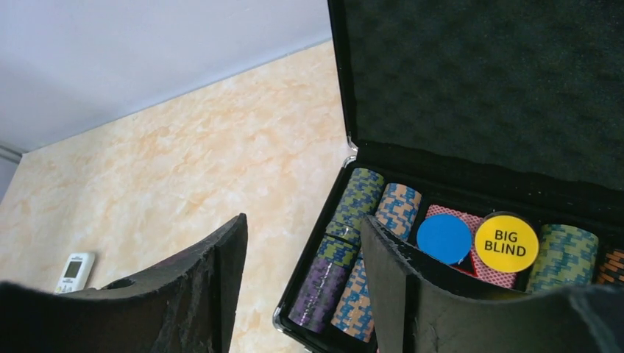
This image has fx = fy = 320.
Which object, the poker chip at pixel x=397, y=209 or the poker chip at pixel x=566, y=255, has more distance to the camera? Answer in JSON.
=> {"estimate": "poker chip at pixel x=397, y=209"}
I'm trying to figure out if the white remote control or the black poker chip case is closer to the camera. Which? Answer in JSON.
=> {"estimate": "black poker chip case"}
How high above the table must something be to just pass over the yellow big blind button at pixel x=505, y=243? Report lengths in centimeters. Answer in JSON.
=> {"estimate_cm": 4.2}
